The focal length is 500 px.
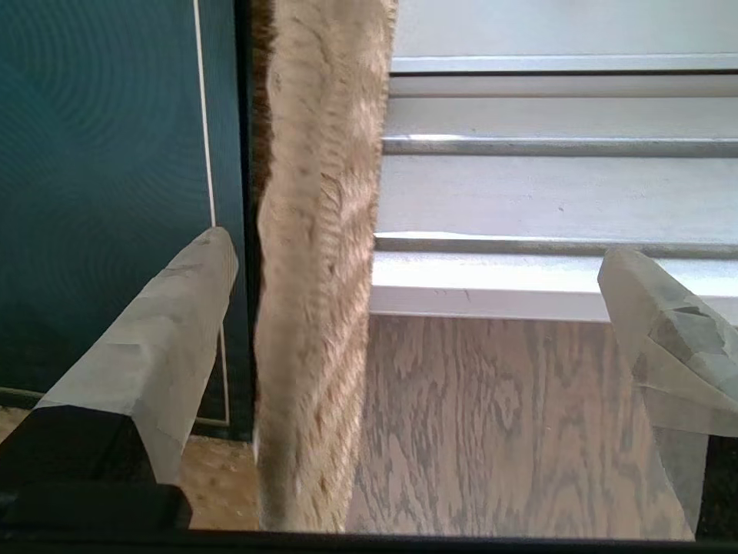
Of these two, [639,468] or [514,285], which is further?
[639,468]

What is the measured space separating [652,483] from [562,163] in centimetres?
21.4

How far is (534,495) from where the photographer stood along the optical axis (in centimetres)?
30.3

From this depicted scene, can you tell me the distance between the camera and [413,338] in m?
0.297

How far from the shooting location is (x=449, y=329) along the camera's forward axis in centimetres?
29.4

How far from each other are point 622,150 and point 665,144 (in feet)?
0.055

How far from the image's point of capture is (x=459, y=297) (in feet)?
0.720

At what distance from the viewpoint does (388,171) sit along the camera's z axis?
0.690 feet

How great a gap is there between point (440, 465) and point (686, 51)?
0.250 m

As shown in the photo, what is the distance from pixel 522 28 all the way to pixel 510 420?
21.5 cm

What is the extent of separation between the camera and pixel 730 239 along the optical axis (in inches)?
7.93

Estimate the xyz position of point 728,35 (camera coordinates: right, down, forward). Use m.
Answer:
(0.135, -0.091, 0.183)

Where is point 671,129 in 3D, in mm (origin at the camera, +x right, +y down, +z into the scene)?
(121, -59, 195)

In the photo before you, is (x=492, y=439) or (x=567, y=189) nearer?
(x=567, y=189)

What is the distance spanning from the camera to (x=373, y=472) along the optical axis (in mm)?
313

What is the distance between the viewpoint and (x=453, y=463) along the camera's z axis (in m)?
0.306

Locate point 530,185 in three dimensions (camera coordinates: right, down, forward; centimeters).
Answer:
(6.8, -3.8, 20.6)

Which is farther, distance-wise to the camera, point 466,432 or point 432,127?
point 466,432

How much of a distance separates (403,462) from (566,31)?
25.0 centimetres

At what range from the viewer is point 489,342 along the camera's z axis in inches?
11.51

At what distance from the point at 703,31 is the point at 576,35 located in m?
0.046
